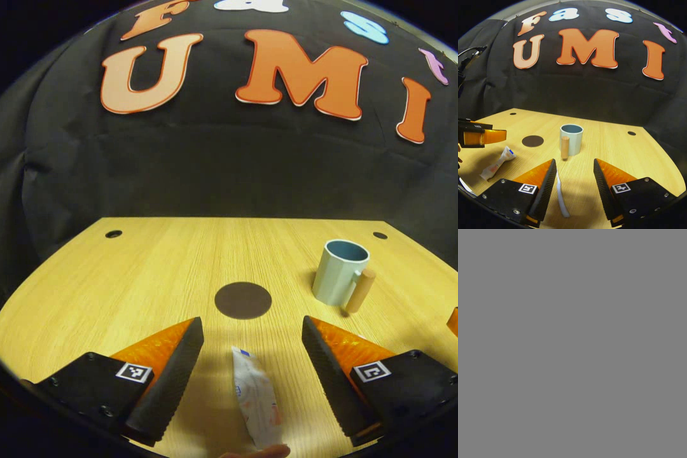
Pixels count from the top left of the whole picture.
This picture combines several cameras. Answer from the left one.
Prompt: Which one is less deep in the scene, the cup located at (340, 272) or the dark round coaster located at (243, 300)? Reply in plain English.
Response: Between the cup located at (340, 272) and the dark round coaster located at (243, 300), the one closer to the camera is the cup.

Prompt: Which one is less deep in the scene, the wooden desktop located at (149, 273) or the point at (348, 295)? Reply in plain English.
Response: Between the wooden desktop located at (149, 273) and the point at (348, 295), the one closer to the camera is the point at (348, 295).

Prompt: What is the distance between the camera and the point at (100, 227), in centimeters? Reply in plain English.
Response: From where the picture was taken, the point at (100, 227) is about 59cm away.

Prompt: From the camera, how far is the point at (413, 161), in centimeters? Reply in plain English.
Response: The estimated depth of the point at (413, 161) from the camera is 52cm.

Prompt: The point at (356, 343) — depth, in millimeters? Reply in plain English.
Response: The camera is separated from the point at (356, 343) by 86mm.

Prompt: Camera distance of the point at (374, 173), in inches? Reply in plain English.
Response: The range from the camera to the point at (374, 173) is 23in.

